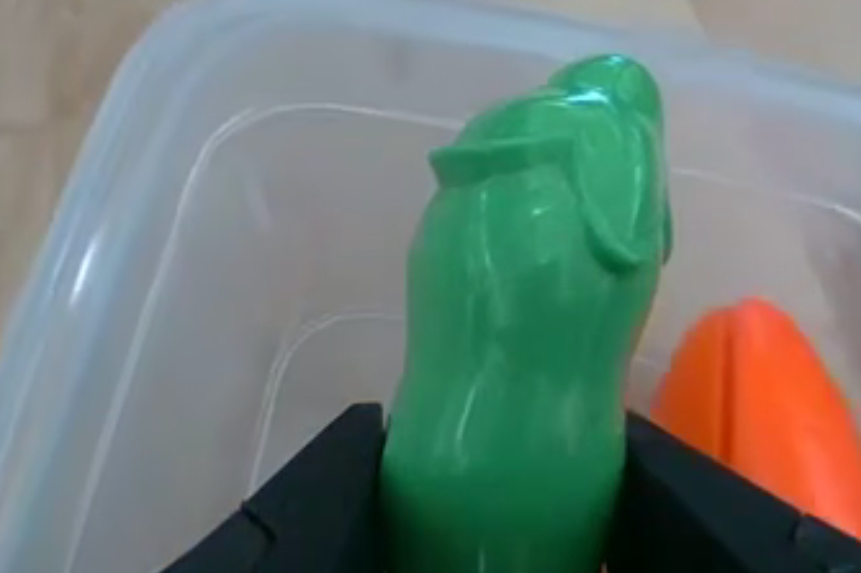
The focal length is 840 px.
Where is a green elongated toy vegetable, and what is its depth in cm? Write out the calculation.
Position in the image: (541, 240)
Edges: (396, 394), (623, 423)
Apparent span = sqrt((623 - 396)^2 + (423 - 394)^2) = 229 px
True span ≈ 2.4 cm
Distance from the camera = focal length * true span / apparent span = 840 * 2.4 / 229 = 8.8 cm
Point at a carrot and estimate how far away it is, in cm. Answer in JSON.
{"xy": [746, 402], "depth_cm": 10.9}
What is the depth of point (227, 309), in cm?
14.1
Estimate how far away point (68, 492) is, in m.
0.125
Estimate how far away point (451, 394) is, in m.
0.084
